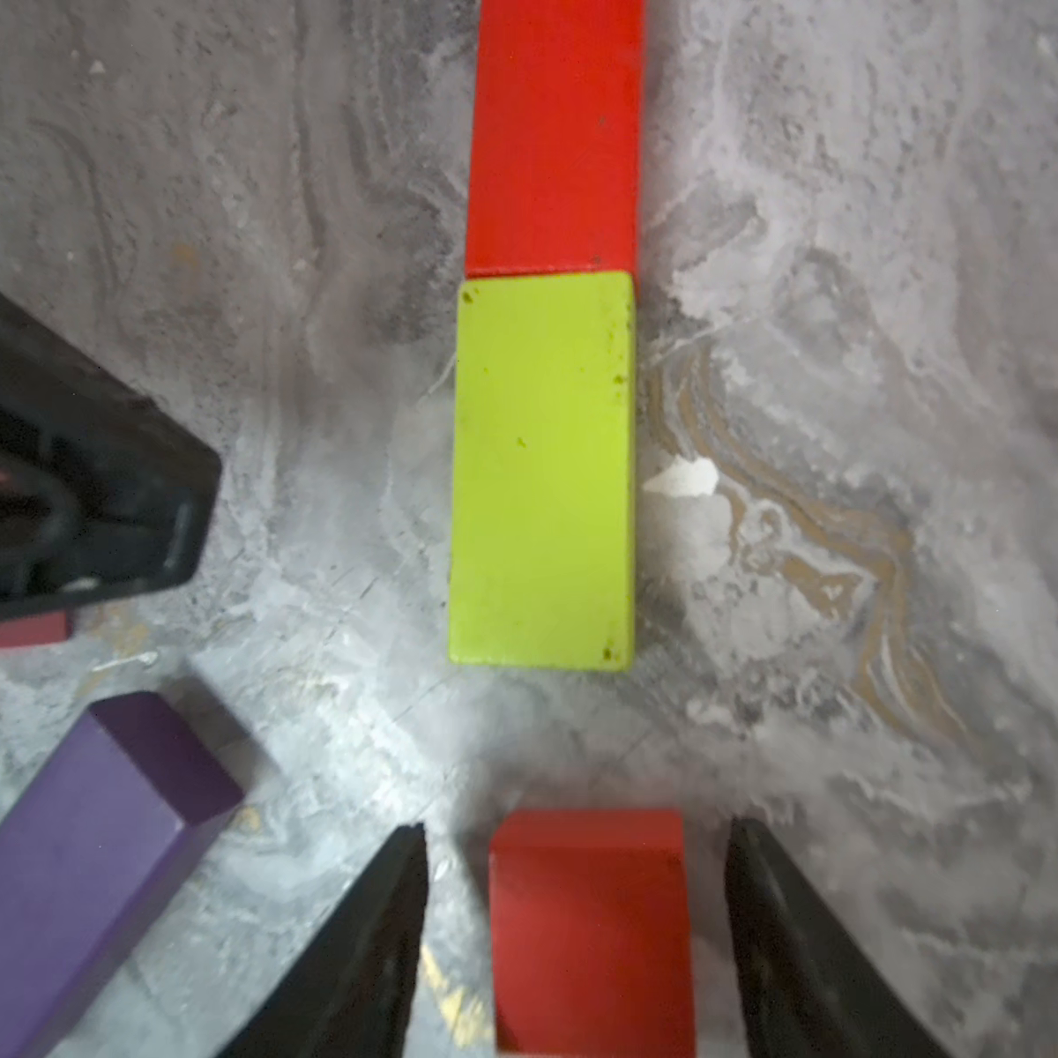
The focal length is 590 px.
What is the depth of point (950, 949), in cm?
9.4
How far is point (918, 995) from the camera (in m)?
0.09
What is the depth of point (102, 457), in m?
0.07
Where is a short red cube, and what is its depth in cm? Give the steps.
Pixel: (589, 924)
Opposite edges: (491, 933), (689, 933)
Size in the image = 689 - 491 = 198 px
Physical size ~ 3.0 cm
Distance from the camera = focal length * physical size / size in the image = 590 * 3.0 / 198 = 8.9 cm
